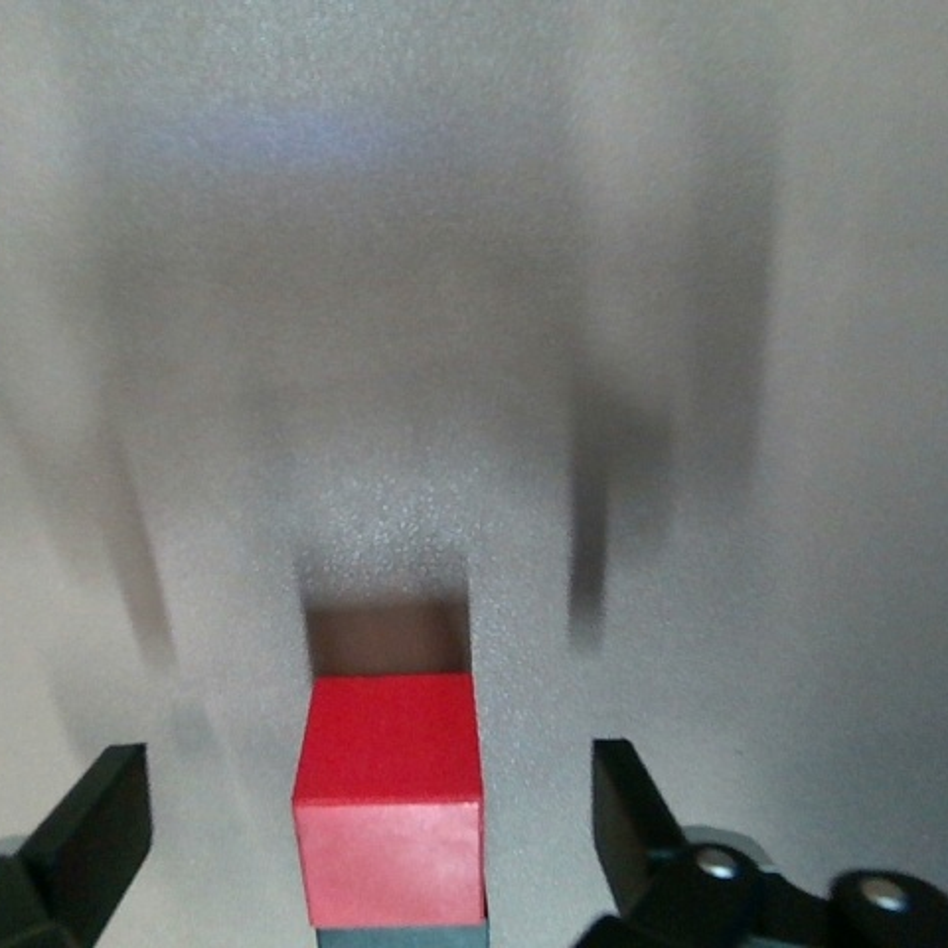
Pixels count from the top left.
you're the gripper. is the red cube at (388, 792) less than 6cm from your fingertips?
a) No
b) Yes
b
